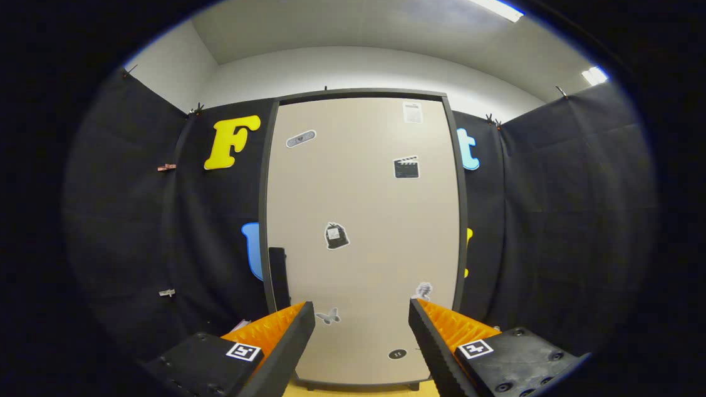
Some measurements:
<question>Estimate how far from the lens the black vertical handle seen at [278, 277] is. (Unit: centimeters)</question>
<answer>33.0</answer>
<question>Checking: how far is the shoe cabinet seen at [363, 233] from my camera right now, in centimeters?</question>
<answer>34.3</answer>
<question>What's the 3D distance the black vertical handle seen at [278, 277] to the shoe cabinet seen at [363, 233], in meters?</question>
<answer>0.181</answer>
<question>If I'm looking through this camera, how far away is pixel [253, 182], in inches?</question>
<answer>31.8</answer>
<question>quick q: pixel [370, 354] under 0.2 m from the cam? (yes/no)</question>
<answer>no</answer>
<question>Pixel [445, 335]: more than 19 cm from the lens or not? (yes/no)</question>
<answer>no</answer>
